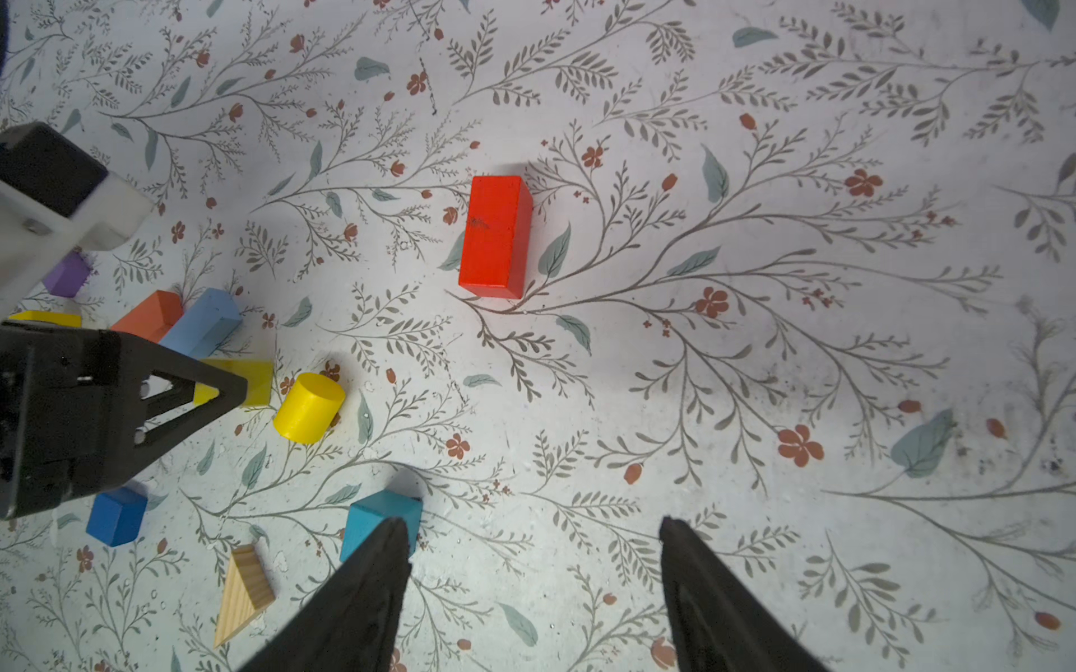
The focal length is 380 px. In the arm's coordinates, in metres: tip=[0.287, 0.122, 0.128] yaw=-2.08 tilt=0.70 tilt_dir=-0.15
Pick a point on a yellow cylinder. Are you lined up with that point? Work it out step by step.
Yellow cylinder: pixel (311, 404)
Where the gripper would land if lowered straight down: (591, 463)
Error right in the picture ≈ -0.162 m
Error up in the picture ≈ 0.030 m
Picture right, in the arm's axes = (cos(yaw), sin(yaw)) = (cos(-2.08), sin(-2.08)) = (-0.487, -0.873)
Picture up, in the arm's axes = (-sin(yaw), cos(yaw)) = (0.873, -0.487)
Move = error right × picture right + error up × picture up = -0.162 × (-0.487, -0.873) + 0.030 × (0.873, -0.487) = (0.105, 0.127) m
New position = tip + move = (0.287, 0.122) + (0.105, 0.127) = (0.392, 0.249) m
Length of the move = √(0.105² + 0.127²) = 0.165 m
Lined up (within 0.02 m)? 0.165 ≥ 0.02, so no
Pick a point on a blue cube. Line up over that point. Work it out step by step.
Blue cube: pixel (117, 512)
Where the gripper would land if lowered straight down: (591, 463)
Error right in the picture ≈ -0.339 m
Error up in the picture ≈ -0.041 m
Picture right, in the arm's axes = (cos(yaw), sin(yaw)) = (cos(-2.08), sin(-2.08)) = (-0.487, -0.873)
Picture up, in the arm's axes = (-sin(yaw), cos(yaw)) = (0.873, -0.487)
Move = error right × picture right + error up × picture up = -0.339 × (-0.487, -0.873) + (-0.041) × (0.873, -0.487) = (0.129, 0.316) m
New position = tip + move = (0.287, 0.122) + (0.129, 0.316) = (0.416, 0.438) m
Length of the move = √(0.129² + 0.316²) = 0.341 m
Lined up to begin with (within 0.02 m)? 0.341 ≥ 0.02, so no
